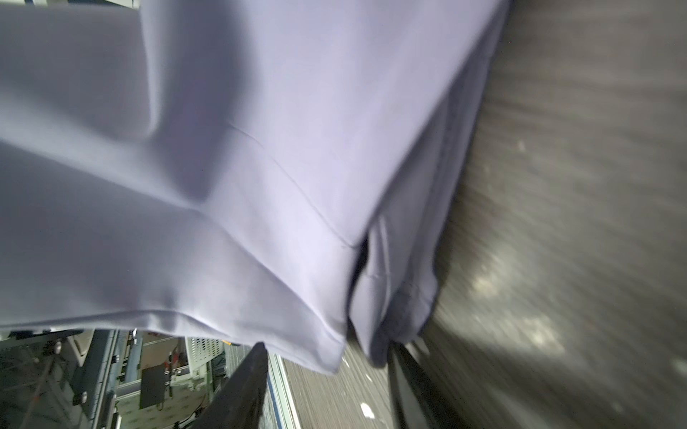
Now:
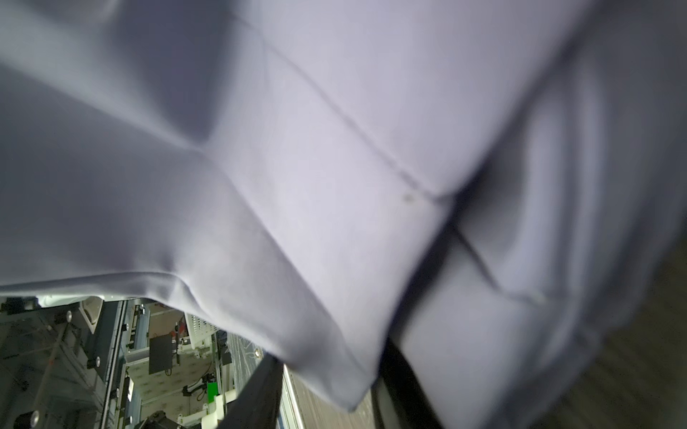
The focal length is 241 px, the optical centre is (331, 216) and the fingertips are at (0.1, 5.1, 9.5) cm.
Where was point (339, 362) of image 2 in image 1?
[323, 341]
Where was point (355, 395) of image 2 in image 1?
[336, 360]
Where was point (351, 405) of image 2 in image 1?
[334, 368]
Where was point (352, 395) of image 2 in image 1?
[334, 361]
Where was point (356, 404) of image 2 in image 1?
[337, 366]
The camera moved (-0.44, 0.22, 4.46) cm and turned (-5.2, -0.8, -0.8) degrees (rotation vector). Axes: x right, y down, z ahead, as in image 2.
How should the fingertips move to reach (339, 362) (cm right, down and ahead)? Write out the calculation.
Match in image 1: (323, 341)
Lens distortion: small
Without the rotation = (323, 341) rotated by (5.2, 0.8, 0.8) degrees = (325, 314)
Parallax in y = 314 - 362 = -48 px
Pixels from centre = 314 - 216 = 98 px
Depth = (focal length * move down - pixels from centre * move ahead) / parallax = (241 * 0.22 - 98 * 4.46) / (-48) = (53.02 - 437.08) / (-48) = -384.06 / (-48) = 8.0 cm
Right of the camera: about 0.3 cm
Down from the camera: about 4.5 cm
From the fingertips = (right, down, depth) - fingertips = (0.3, 4.5, 8.0) - (0.1, 5.1, 9.5) = (0.2, -0.6, -1.5) cm
Would the fingertips close on that exact spot? maybe
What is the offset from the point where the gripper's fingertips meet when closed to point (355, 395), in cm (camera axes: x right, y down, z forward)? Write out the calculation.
Match in image 1: (336, 360)
Lens distortion: small
Without the rotation = (336, 360) rotated by (5.2, 0.8, 0.8) degrees = (337, 332)
Parallax in y = 332 - 395 = -63 px
Pixels from centre = 332 - 216 = 116 px
Depth = (focal length * move down - pixels from centre * move ahead) / parallax = (241 * 0.22 - 116 * 4.46) / (-63) = (53.02 - 517.36) / (-63) = -464.34 / (-63) = 7.4 cm
Right of the camera: about 0.7 cm
Down from the camera: about 5.1 cm
From the fingertips = (right, down, depth) - fingertips = (0.7, 5.1, 7.4) - (0.1, 5.1, 9.5) = (0.6, 0.0, -2.1) cm
Would the fingertips close on that exact spot? yes
